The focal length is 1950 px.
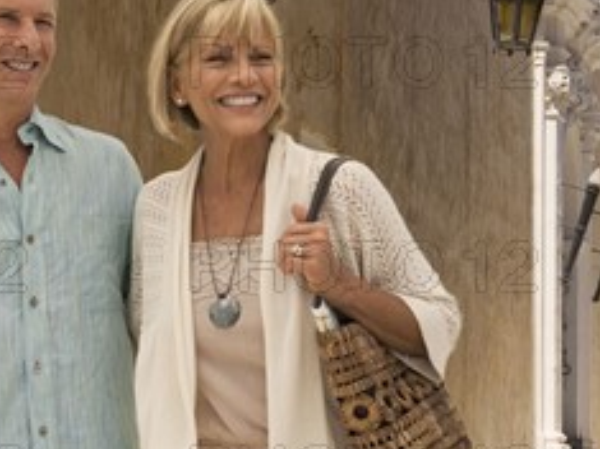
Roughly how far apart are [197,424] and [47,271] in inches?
14.9

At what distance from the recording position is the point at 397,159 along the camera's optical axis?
1303cm

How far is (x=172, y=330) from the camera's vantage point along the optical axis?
9.56 ft

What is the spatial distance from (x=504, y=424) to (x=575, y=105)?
558 cm

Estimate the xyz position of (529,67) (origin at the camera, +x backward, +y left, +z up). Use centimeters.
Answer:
(-2029, -239, 163)

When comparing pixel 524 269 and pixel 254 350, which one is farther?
pixel 524 269

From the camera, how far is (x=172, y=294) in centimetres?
293

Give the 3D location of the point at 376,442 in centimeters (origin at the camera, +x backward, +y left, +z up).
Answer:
(-290, -11, -33)

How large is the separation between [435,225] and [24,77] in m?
11.3

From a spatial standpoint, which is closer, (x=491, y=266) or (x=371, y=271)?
(x=371, y=271)

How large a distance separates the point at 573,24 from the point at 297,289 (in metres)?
18.9

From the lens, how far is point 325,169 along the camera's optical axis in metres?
3.03

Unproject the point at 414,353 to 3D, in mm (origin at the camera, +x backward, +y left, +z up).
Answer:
(-2983, -176, -197)

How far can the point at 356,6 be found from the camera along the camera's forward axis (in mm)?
12101

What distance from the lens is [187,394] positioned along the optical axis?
2.88 m

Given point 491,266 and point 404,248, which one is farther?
point 491,266

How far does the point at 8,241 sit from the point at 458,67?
13161mm

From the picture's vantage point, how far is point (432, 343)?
2974 millimetres

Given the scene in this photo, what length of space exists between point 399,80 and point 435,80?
1.32m

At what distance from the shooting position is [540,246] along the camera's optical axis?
2018cm

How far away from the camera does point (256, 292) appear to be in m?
2.94
